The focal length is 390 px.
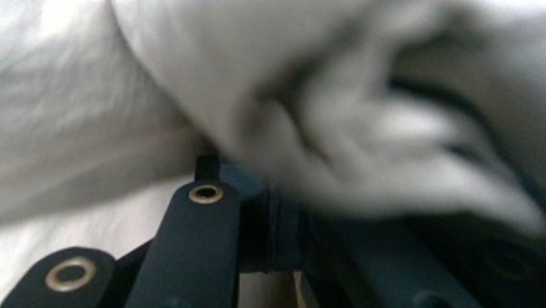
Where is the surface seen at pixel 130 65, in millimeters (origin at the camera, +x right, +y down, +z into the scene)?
(-46, -28, 122)

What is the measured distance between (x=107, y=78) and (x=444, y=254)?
0.103 m

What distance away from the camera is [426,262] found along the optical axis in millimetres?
65

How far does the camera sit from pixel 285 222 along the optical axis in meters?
0.097

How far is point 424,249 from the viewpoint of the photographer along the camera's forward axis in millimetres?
68

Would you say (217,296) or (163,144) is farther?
(163,144)

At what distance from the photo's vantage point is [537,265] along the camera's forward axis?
6.8 cm

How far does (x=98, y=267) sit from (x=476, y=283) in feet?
0.196

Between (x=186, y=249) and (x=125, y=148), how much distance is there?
2.87 inches

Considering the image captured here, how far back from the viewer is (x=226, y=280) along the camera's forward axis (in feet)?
0.190

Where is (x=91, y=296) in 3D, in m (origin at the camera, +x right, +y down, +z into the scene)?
(-0.027, 0.021, 0.055)

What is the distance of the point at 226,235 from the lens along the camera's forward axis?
68 millimetres

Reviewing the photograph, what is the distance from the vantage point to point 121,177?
12.6cm

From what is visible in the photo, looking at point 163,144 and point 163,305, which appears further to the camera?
point 163,144

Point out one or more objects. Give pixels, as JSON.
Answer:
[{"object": "fabric", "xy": [121, 80]}]

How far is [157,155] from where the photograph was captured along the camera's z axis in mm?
130

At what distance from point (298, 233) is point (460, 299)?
0.146ft
